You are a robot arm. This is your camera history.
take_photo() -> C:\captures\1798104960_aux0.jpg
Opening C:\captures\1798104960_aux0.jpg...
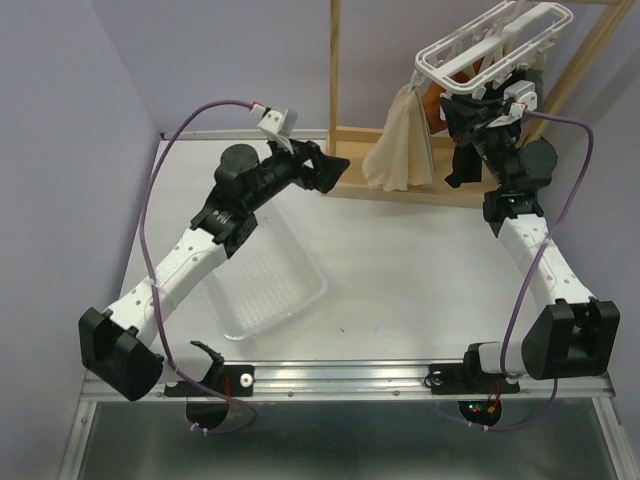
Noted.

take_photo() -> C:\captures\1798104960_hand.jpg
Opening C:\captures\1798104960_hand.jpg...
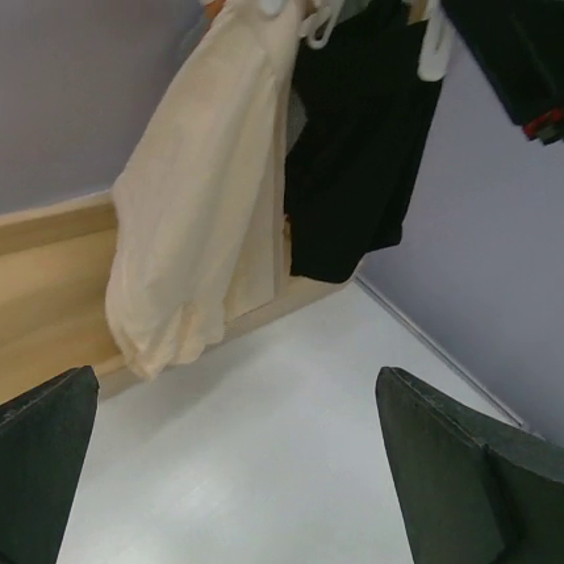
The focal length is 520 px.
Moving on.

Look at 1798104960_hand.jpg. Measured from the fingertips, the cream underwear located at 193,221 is 23 cm away.
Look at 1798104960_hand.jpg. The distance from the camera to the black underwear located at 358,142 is 40 cm.
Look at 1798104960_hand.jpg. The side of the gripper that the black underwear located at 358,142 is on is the right.
